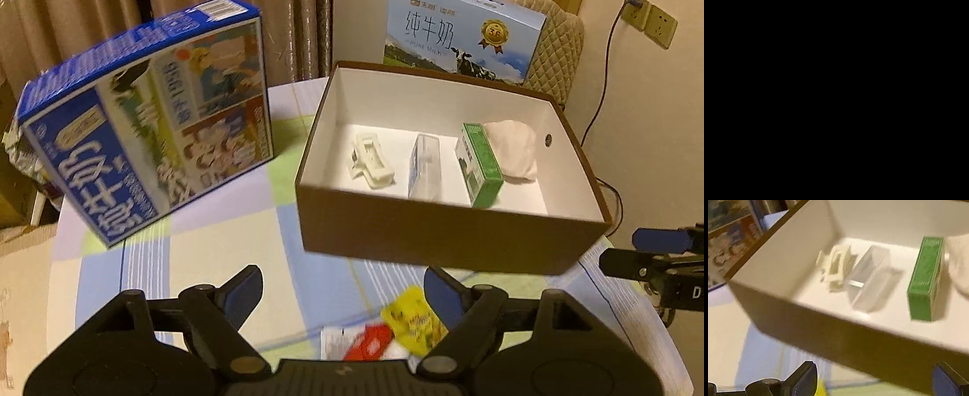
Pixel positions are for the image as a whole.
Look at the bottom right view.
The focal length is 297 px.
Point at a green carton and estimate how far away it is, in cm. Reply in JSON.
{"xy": [926, 280], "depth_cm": 37.1}
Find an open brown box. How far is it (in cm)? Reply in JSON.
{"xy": [859, 343], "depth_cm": 29.6}
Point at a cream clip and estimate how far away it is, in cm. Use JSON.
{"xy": [836, 264], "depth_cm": 47.9}
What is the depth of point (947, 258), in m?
0.445
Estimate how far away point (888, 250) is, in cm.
45.8
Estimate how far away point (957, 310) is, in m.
0.401
